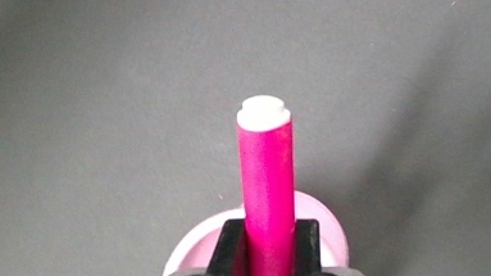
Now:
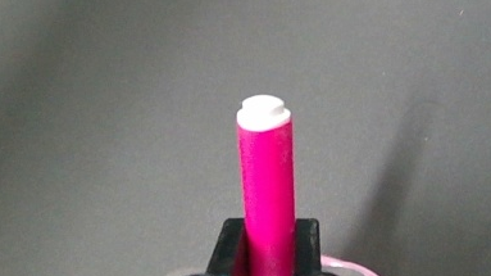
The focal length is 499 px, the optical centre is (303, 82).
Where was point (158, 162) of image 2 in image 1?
[160, 82]
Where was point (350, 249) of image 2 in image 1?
[309, 188]
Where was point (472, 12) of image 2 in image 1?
[460, 8]
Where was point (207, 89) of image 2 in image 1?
[211, 25]
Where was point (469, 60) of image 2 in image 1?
[445, 53]
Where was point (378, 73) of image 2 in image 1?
[364, 46]
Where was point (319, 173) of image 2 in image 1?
[296, 122]
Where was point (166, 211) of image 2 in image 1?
[162, 125]
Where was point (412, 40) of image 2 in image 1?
[401, 22]
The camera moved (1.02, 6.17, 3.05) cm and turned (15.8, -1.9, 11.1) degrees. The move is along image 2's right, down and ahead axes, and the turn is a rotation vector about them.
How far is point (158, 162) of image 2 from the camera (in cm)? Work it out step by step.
Same point in image 1: (160, 82)
Lens distortion: small
Without the rotation = (160, 82) rotated by (-15.8, 1.9, -11.1) degrees = (188, 249)
Shift in y = 249 − 162 = 87 px
Pixels from centre = 249 − 82 = 167 px
Depth = (focal length × move down − pixels from centre × move ahead) / shift = (499 × 6.17 − 167 × 3.05) / 87 = (3078.83 − 509.35) / 87 = 2569.48 / 87 = 29.5 cm
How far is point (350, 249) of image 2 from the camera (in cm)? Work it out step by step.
Same point in image 1: (309, 188)
Lens distortion: small
Without the rotation = (309, 188) rotated by (-15.8, 1.9, -11.1) degrees = (364, 339)
Shift in y = 339 − 249 = 90 px
Pixels from centre = 339 − 82 = 257 px
Depth = (focal length × move down − pixels from centre × move ahead) / shift = (499 × 6.17 − 257 × 3.05) / 90 = (3078.83 − 783.85) / 90 = 2294.98 / 90 = 25.5 cm
